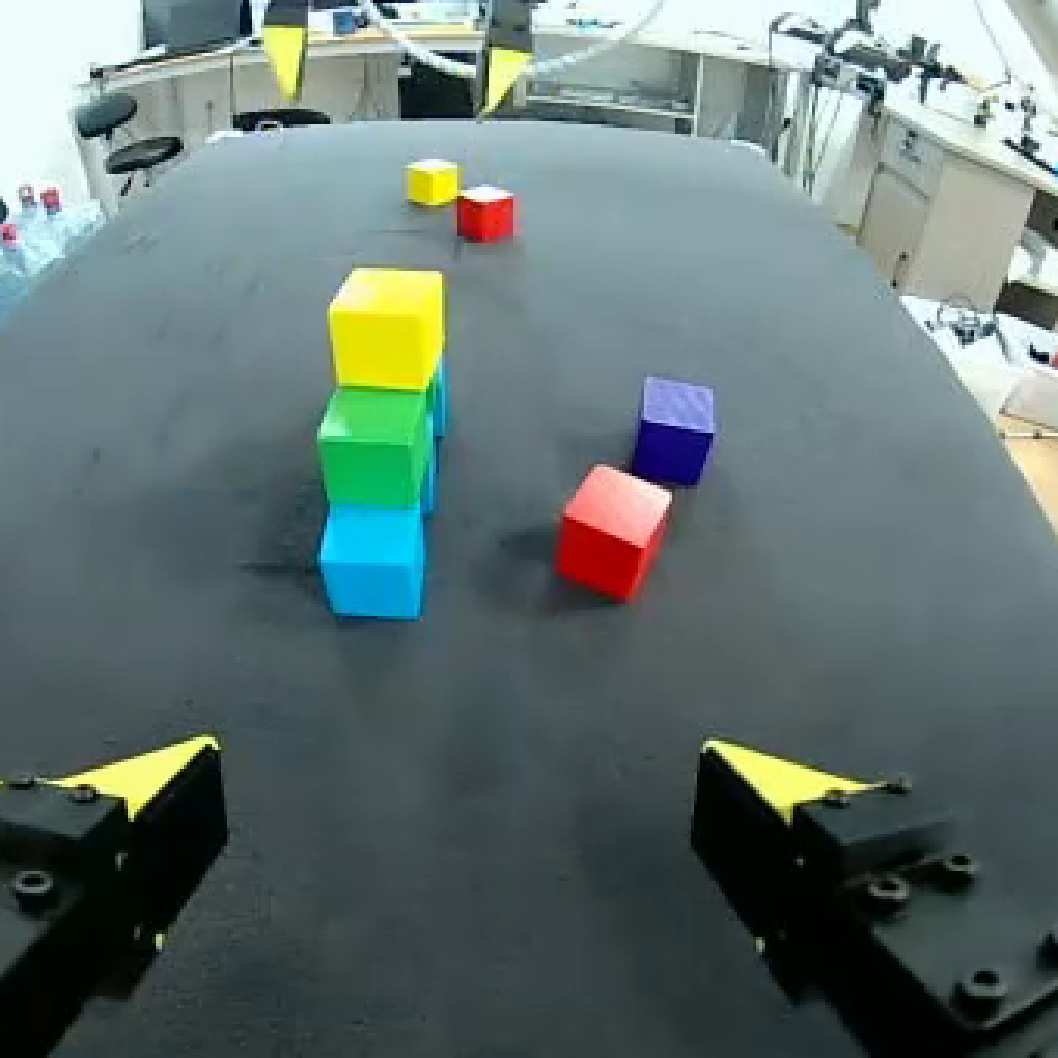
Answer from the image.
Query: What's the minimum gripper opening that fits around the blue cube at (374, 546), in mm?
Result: Roughly 33 millimeters
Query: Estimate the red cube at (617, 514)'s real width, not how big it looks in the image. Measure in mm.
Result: Roughly 35 millimeters
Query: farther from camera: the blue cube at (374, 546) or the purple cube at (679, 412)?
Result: The purple cube
